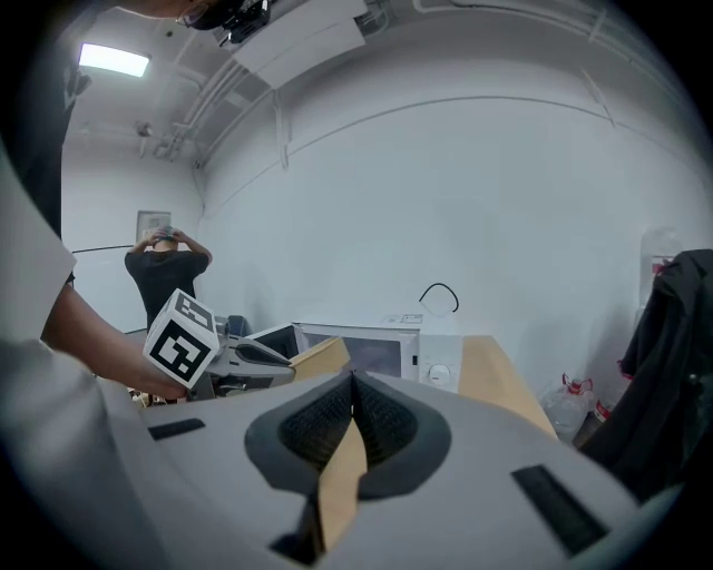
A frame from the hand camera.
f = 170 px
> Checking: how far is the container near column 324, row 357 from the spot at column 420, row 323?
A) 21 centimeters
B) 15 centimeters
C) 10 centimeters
A
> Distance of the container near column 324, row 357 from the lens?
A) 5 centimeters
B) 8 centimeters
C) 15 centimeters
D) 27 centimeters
D
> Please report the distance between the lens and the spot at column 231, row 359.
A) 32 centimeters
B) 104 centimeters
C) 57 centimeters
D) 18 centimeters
D
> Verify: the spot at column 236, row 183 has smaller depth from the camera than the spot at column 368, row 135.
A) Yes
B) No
B
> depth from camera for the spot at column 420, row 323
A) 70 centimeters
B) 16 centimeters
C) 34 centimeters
C
